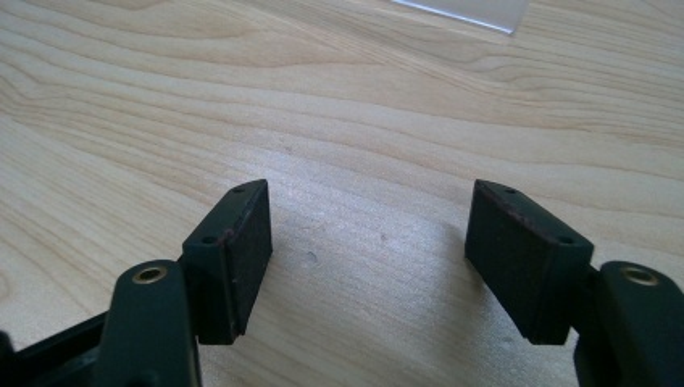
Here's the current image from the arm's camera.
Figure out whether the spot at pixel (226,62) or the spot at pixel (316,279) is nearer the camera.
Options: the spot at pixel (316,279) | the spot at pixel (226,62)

the spot at pixel (316,279)

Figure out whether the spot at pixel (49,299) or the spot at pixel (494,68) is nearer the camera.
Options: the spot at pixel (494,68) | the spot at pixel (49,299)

the spot at pixel (49,299)

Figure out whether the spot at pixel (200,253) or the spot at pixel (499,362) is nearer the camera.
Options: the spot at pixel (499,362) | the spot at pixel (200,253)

the spot at pixel (200,253)

